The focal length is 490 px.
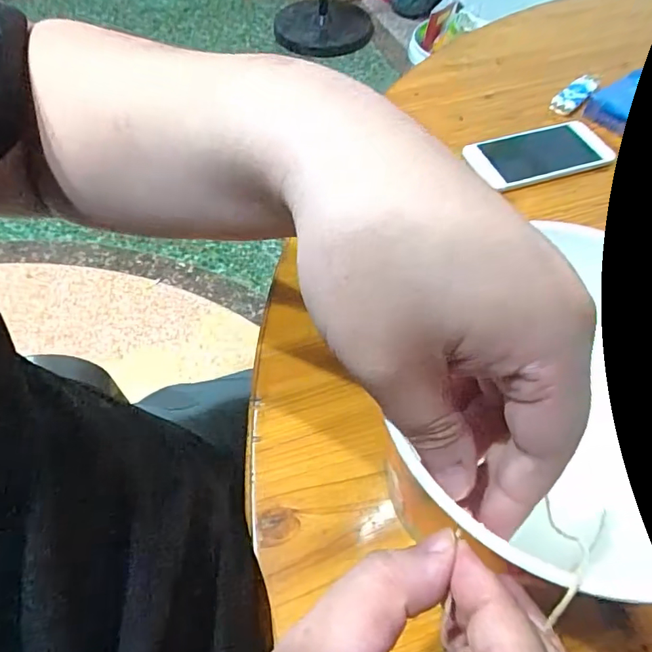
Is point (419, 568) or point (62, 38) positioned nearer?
point (419, 568)

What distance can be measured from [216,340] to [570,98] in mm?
954

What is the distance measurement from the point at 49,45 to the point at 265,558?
0.999 feet

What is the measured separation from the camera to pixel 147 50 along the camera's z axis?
0.755 feet

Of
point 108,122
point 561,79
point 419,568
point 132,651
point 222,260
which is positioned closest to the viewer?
point 419,568

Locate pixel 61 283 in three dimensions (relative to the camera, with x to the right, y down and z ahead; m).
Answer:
(-0.723, -0.116, 1.345)

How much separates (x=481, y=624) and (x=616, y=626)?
17.1 cm

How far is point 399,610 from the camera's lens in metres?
0.154

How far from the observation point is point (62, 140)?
25.0 centimetres

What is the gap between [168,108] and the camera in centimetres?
20.5

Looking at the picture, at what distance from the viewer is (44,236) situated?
1453 mm

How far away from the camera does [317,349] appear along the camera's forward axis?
35.7cm

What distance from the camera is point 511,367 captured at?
143 millimetres

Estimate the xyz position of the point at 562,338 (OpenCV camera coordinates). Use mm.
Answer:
(66, 3, 138)

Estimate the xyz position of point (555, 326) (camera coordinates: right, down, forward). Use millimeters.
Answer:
(64, 0, 137)

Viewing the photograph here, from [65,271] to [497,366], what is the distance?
1468 millimetres

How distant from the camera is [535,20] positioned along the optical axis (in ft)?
1.929

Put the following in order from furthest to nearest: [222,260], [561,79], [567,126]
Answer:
[222,260], [561,79], [567,126]

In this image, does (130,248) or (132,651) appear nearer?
(132,651)

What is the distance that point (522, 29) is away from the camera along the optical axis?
582 mm

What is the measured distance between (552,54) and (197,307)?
39.46 inches

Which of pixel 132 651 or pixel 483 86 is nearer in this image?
pixel 132 651

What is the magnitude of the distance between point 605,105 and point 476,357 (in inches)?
18.79
